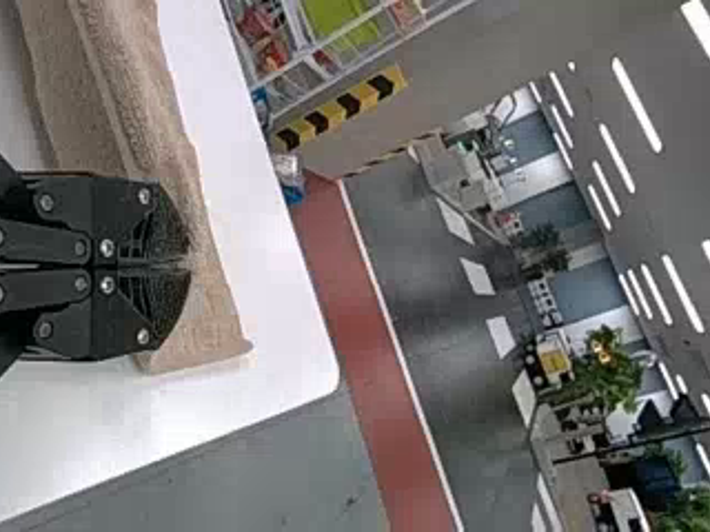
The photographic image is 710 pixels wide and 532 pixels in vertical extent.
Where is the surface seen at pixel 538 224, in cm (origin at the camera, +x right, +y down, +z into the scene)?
(495.6, -111.1, 1304.5)

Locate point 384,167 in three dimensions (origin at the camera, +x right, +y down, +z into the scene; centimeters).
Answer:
(30.4, -100.6, 491.4)

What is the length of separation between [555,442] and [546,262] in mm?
7865

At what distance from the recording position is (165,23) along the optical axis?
0.55m

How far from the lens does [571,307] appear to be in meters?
13.18

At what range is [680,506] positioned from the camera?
10.46 m

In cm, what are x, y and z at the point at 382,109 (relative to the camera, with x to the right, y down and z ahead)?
(14.7, -83.1, 255.6)

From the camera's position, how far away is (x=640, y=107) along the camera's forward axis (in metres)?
5.77

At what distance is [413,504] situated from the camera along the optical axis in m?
2.52

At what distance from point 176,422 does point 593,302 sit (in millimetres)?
14294

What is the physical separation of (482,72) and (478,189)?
6275 mm

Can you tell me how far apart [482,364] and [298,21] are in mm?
4231

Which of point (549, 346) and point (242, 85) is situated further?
point (549, 346)

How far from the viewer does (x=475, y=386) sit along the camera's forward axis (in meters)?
4.69

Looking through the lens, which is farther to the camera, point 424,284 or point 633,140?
point 633,140

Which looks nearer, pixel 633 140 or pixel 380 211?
pixel 380 211

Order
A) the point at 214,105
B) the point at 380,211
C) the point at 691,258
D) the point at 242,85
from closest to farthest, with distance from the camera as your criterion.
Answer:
the point at 214,105, the point at 242,85, the point at 380,211, the point at 691,258

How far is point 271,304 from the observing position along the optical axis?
524 mm

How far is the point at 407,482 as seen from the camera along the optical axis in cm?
254.0

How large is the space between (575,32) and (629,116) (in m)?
4.80

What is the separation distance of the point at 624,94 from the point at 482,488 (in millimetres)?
5336

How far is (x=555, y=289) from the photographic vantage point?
13227 millimetres

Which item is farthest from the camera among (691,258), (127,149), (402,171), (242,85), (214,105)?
(691,258)
